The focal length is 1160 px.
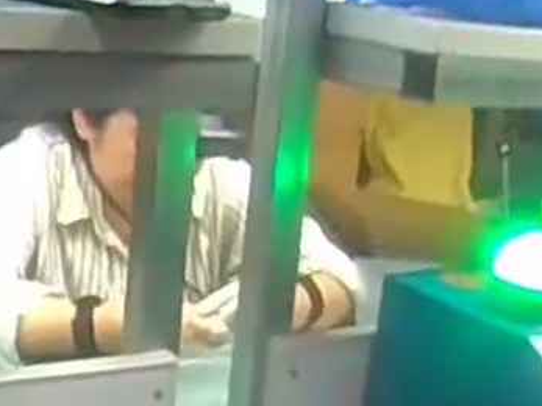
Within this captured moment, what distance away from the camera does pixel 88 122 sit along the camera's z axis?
145.6cm

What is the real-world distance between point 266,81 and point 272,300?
0.149 m

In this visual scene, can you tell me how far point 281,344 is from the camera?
79.9 cm

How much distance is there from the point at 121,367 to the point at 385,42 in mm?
266

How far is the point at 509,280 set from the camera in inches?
28.87

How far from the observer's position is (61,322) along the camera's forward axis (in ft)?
4.215

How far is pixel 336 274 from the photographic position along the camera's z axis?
148.3cm

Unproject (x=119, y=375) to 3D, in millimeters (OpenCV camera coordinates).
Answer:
(-97, 111, 744)

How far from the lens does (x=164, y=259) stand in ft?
2.509

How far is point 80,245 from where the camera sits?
1.492 m

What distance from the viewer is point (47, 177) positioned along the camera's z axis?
148.3cm

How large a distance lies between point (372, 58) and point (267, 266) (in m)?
0.159

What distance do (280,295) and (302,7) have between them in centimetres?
19.5

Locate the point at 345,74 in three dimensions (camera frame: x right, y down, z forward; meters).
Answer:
(0.049, -0.084, 0.760)

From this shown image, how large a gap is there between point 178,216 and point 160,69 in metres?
0.116

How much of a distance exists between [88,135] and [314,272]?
33.4 cm

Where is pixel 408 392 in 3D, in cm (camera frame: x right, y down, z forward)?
(9.7, 13.5, 82.7)

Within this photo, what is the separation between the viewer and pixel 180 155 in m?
0.759
